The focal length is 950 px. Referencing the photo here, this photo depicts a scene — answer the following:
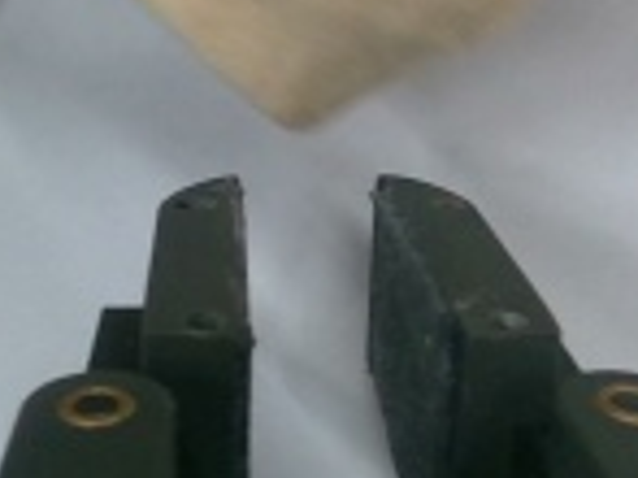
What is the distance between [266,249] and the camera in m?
0.12

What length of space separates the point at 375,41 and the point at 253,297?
4.1cm

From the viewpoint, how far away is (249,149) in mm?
127

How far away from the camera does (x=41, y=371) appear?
0.403ft

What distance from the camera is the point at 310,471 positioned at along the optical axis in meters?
0.11

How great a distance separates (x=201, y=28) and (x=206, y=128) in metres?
0.04

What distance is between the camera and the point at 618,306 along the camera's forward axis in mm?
113

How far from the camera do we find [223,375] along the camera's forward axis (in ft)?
0.23

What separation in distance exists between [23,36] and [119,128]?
0.92 inches

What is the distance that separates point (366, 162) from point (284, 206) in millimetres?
12

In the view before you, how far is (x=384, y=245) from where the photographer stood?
94 millimetres

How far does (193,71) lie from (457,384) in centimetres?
7.3

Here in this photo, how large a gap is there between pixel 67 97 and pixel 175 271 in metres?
0.07

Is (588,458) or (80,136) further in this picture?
(80,136)

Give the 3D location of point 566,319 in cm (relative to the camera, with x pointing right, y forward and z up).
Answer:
(2.8, 11.4, -0.9)

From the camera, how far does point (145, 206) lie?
0.13 m

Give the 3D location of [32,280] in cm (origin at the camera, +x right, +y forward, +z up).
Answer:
(-4.0, 12.7, -0.6)

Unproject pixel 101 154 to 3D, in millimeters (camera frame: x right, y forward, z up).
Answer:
(-31, 131, 12)

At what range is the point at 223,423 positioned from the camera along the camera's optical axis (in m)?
0.07
